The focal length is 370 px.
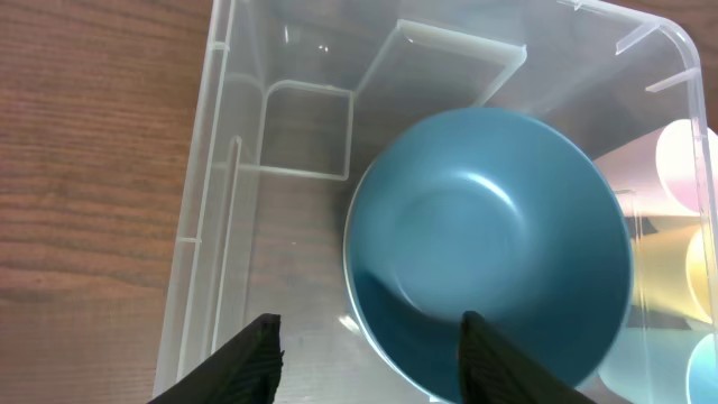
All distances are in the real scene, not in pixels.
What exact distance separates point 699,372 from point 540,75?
22.4cm

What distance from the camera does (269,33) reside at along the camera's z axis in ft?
0.703

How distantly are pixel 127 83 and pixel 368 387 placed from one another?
0.284m

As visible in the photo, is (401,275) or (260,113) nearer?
(401,275)

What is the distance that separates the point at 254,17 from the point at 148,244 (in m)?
0.166

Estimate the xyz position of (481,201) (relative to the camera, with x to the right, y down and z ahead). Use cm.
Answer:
(8.4, -0.1, 25.3)

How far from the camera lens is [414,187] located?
0.244 m

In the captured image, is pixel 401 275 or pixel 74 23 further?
pixel 74 23

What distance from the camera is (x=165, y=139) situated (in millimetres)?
262

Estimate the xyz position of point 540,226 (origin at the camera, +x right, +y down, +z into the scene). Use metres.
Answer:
(0.120, 0.016, 0.243)

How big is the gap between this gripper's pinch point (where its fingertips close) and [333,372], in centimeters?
19.3

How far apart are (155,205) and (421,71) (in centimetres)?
20.9

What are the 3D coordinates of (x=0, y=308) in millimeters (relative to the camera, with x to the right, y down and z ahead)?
(-222, 65, 223)

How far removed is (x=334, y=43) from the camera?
0.755ft

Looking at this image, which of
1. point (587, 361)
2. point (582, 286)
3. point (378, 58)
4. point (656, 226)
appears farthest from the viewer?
point (656, 226)

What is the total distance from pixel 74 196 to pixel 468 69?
0.923 ft

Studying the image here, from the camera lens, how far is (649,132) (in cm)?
23.1

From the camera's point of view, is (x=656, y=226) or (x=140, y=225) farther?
(x=656, y=226)

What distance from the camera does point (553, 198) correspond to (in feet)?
0.771

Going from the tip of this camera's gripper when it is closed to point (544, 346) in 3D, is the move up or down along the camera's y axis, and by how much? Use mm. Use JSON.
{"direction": "down", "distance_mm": 49}

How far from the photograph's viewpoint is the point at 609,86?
9.49 inches

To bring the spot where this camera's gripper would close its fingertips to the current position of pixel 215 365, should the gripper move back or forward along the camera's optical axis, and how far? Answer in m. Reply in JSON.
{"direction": "back", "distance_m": 0.029}

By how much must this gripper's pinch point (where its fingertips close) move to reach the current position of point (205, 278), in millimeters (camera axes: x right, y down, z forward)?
(-59, -4, 45)

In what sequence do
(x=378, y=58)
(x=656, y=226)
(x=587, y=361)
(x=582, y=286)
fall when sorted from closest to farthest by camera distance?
(x=587, y=361), (x=582, y=286), (x=378, y=58), (x=656, y=226)

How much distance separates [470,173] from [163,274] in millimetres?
221

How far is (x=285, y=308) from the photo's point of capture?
0.263 meters

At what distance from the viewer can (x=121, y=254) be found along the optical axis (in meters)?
0.243
